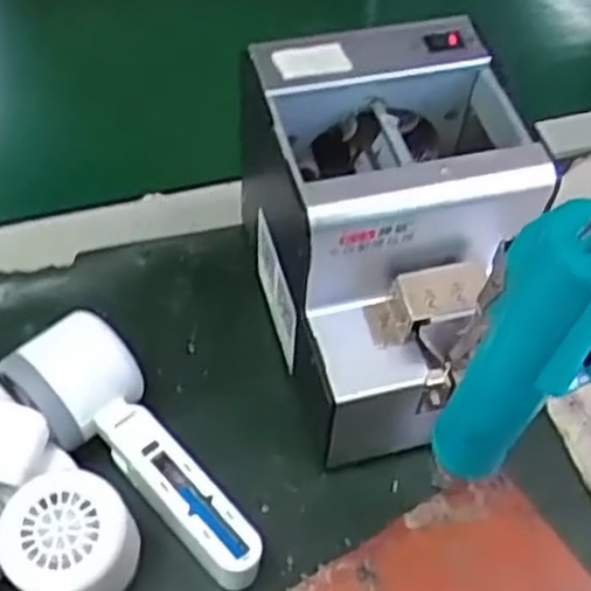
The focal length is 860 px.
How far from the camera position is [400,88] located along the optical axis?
1.470 feet

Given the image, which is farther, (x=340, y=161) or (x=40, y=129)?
(x=40, y=129)

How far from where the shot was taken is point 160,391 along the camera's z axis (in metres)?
0.488

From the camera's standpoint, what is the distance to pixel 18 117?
1013 millimetres

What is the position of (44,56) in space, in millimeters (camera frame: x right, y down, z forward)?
(-261, -249, 915)

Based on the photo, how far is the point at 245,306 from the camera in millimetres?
529

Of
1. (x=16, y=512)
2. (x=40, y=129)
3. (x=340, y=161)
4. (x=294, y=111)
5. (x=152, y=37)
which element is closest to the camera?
(x=16, y=512)

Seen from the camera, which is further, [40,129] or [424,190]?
[40,129]

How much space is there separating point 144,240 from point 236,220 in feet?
0.199

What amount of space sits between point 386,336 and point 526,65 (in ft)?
2.898

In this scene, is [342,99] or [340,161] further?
[340,161]

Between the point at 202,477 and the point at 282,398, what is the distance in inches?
3.77

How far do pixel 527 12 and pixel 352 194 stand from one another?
2.692 feet

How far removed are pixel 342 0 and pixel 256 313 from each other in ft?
1.412

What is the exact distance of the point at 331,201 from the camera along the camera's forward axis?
0.385 metres

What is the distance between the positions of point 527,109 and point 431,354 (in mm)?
942

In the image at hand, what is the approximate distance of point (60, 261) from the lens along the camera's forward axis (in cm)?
53.5

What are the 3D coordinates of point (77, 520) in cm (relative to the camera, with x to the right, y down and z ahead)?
(-9.9, 10.2, 39.0)

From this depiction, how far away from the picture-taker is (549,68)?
1.213 meters

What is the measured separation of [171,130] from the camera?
1029 millimetres

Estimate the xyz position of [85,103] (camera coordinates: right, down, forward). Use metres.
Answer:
(-0.236, -0.216, 0.984)

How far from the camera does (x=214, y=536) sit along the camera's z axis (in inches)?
15.70

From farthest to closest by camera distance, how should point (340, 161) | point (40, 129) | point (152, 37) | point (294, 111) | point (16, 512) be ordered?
1. point (40, 129)
2. point (152, 37)
3. point (340, 161)
4. point (294, 111)
5. point (16, 512)
